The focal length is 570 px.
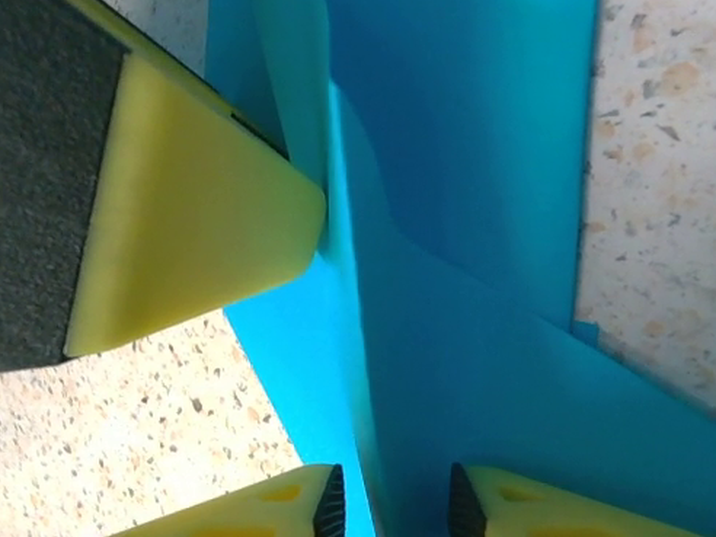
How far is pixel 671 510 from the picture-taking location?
7.5cm

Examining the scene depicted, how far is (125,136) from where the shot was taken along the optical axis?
0.206ft

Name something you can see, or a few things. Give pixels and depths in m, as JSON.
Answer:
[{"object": "paper", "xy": [475, 144], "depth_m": 0.096}]

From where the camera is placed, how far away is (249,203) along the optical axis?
0.259ft

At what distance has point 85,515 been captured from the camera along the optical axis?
7.06 inches

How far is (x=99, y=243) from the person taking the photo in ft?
0.213

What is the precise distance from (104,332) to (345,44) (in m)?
0.075

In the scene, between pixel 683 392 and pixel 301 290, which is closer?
pixel 683 392

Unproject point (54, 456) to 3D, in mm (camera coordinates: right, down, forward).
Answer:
(-100, 62, 192)

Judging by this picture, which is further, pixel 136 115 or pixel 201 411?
pixel 201 411

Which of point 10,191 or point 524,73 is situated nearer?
point 10,191

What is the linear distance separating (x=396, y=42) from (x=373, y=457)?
7.6 centimetres

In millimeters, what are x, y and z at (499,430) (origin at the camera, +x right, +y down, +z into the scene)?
(23, 26, 90)

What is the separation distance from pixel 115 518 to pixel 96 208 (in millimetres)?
138

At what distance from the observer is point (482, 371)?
0.092m

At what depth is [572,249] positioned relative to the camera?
0.086 metres

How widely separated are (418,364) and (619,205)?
0.134 feet

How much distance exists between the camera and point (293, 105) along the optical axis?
113 millimetres
